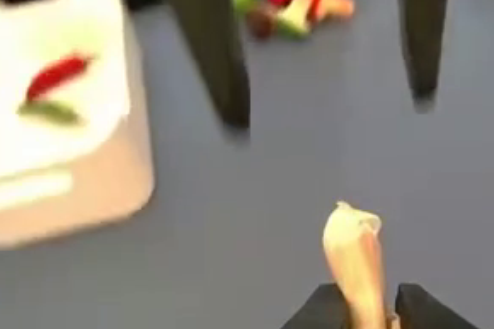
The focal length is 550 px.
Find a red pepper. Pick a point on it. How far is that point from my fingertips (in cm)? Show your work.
Where the fingertips would meet: at (374, 305), depth ≈ 11.0 cm
Red pepper: at (63, 69), depth ≈ 44.0 cm
Ahead = object depth - fingertip depth = 44.0 - 11.0 = 33.0 cm
Right of the fingertips ≈ -21.8 cm
Down from the fingertips ≈ -13.1 cm
Straight-line distance = sqrt(ahead^2 + right^2 + down^2) = sqrt(33.0^2 + (-21.8)^2 + (-13.1)^2) = 41.7 cm
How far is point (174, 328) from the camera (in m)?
0.333
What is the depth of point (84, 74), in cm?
44.9
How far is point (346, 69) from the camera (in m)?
0.435
